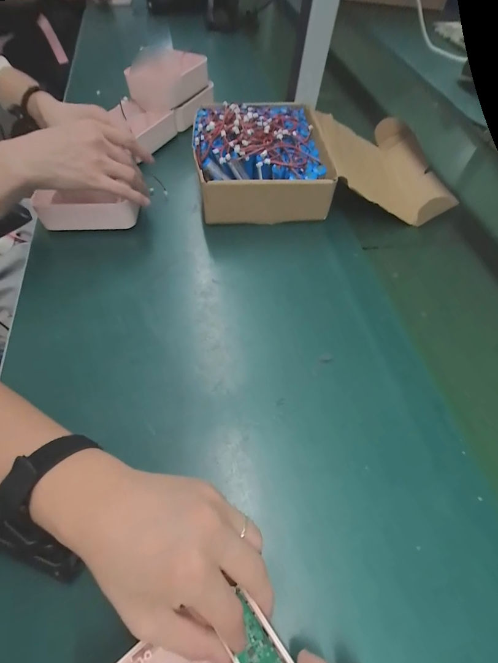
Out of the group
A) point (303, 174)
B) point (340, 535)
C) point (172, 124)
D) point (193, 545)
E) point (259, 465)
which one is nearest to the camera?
point (193, 545)

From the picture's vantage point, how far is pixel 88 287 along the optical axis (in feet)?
1.461

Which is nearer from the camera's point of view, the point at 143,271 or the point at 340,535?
the point at 340,535

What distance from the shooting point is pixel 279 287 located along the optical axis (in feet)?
1.405

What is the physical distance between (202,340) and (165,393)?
0.230ft

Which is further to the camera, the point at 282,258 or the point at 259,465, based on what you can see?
the point at 282,258

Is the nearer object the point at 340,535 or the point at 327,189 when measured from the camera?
the point at 340,535

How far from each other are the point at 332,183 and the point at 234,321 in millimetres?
226

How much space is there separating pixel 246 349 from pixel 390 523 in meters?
0.207

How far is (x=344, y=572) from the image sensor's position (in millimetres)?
270

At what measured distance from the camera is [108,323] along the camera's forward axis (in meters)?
0.404

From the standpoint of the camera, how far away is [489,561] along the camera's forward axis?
0.274 metres

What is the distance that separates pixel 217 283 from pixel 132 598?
32.4 centimetres

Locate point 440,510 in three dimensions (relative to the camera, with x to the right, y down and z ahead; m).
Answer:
(0.162, 0.151, 0.293)

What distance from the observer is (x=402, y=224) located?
52.4 centimetres

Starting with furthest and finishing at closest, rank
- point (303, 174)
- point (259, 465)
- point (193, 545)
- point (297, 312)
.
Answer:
point (303, 174)
point (297, 312)
point (259, 465)
point (193, 545)

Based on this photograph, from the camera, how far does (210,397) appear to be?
349 millimetres

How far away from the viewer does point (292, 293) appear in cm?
42.3

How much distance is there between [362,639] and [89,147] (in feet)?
1.742

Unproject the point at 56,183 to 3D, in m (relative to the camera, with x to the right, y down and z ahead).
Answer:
(-0.218, -0.167, 0.390)

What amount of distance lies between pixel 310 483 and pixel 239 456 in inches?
2.65

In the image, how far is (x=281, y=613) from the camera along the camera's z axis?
25.4 cm

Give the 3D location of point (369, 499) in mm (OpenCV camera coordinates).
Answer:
(105, 146, 300)
